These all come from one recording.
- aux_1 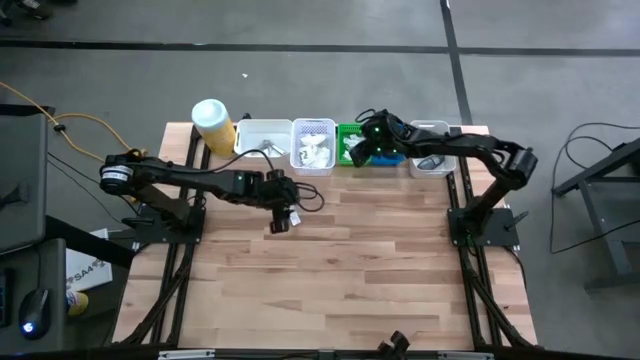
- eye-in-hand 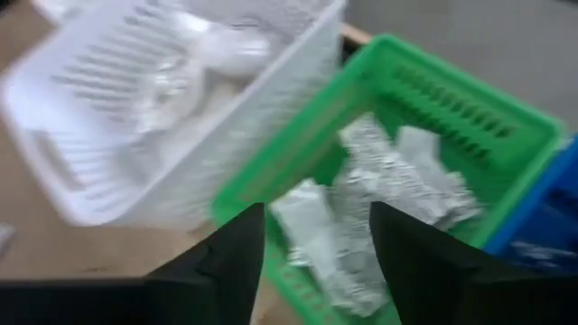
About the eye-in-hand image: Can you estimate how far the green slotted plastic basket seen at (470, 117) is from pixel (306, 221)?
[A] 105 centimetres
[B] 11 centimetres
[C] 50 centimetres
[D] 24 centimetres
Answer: B
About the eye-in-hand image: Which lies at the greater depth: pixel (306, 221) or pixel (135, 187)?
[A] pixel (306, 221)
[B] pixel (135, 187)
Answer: B
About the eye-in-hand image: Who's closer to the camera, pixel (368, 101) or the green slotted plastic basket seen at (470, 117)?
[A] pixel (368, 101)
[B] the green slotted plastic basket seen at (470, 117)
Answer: B
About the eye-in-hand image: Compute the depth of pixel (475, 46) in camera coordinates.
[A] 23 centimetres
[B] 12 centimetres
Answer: A
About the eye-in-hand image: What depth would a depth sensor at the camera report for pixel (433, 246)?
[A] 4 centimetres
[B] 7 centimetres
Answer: B
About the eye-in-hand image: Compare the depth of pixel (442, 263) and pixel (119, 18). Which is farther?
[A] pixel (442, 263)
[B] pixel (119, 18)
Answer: B
